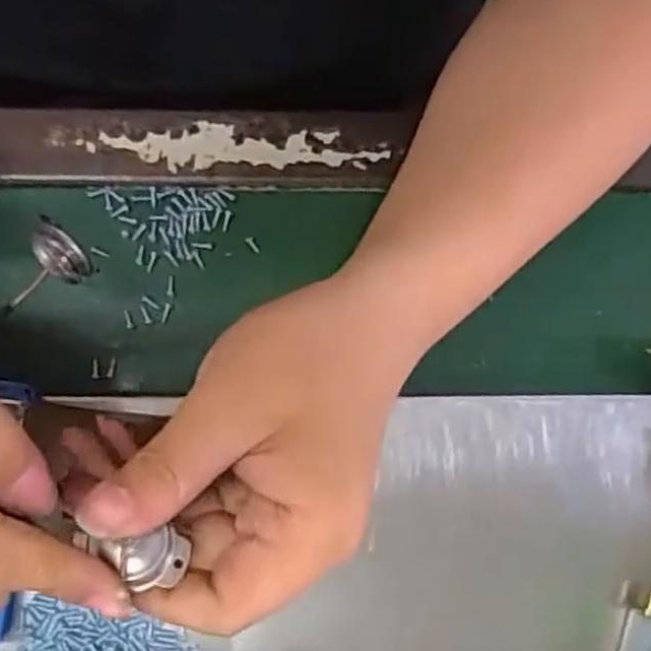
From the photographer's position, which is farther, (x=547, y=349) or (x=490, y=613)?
(x=547, y=349)

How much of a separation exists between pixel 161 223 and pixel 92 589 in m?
0.204

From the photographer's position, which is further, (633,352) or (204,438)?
(633,352)

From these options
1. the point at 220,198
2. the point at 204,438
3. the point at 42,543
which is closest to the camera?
the point at 42,543

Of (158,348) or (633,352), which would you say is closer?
(158,348)

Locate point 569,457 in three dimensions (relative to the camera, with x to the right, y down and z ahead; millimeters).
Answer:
(110, 61, 350)

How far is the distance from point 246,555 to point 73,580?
0.163ft

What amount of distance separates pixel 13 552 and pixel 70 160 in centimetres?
22.3

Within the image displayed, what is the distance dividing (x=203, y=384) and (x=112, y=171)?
172mm

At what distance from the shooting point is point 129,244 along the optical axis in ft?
1.154

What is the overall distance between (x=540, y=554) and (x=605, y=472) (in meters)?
0.048

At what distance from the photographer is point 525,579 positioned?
0.344 meters

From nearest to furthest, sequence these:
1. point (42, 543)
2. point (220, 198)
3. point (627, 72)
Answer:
point (42, 543) → point (627, 72) → point (220, 198)

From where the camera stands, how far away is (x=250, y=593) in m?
0.206

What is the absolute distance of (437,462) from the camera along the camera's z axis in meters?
0.340

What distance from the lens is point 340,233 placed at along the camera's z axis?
0.371 metres

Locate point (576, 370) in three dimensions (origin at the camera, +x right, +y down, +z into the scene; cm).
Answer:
(12.1, 2.3, 37.8)

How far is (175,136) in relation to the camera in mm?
361

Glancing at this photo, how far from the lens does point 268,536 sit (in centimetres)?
21.3

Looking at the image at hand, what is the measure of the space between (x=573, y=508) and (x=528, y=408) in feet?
0.171

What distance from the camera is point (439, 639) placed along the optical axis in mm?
330

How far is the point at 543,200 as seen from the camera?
30.3cm

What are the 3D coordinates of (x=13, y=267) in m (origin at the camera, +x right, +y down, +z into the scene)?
(-0.153, -0.029, 0.350)
